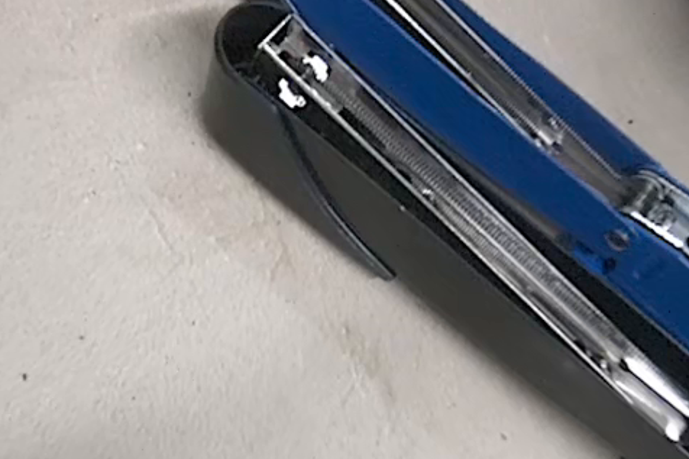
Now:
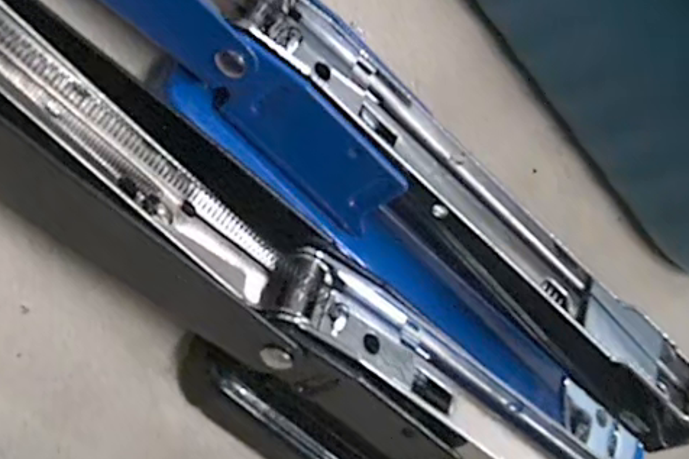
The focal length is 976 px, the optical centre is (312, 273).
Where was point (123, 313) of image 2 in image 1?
[573, 442]
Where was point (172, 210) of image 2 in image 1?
[612, 365]
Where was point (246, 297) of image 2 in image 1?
[670, 436]
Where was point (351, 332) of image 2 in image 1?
out of view
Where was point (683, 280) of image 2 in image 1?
out of view
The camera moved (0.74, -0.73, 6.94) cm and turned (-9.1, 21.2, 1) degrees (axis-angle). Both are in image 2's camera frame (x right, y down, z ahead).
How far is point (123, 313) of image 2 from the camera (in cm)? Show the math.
In image 1: (573, 442)
Lens distortion: small, but non-square pixels can throw off triangulation
Depth by eye: about 17.9 cm
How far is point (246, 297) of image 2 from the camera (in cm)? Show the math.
In image 1: (670, 436)
Lens distortion: small, but non-square pixels can throw off triangulation
Depth by eye: about 16.7 cm
